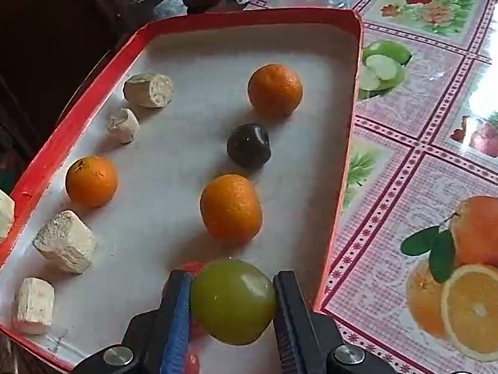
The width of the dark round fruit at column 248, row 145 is 2.7 cm.
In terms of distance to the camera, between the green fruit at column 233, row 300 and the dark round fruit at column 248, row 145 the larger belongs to the dark round fruit.
